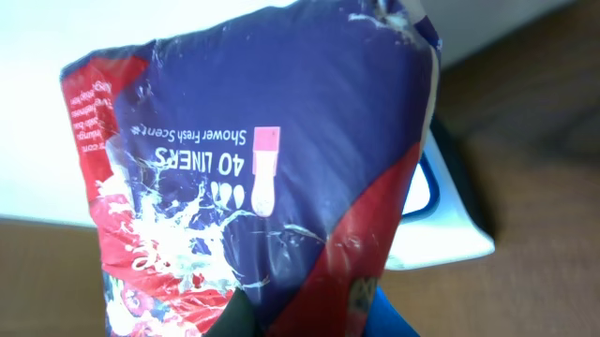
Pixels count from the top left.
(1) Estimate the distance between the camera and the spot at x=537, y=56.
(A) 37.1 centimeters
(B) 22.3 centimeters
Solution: B
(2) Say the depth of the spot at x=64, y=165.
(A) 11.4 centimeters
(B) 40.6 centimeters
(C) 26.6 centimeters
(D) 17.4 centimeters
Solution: B
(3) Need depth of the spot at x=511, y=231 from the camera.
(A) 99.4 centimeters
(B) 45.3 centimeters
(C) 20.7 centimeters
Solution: C
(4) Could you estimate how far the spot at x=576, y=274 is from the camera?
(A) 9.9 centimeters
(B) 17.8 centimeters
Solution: B
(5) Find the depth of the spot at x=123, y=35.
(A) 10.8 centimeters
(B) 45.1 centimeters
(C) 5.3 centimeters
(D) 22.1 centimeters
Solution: D
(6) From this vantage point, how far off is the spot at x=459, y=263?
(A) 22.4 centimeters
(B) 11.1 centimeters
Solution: A
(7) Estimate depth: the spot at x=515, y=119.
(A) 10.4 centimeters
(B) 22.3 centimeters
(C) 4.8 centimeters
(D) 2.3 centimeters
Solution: B
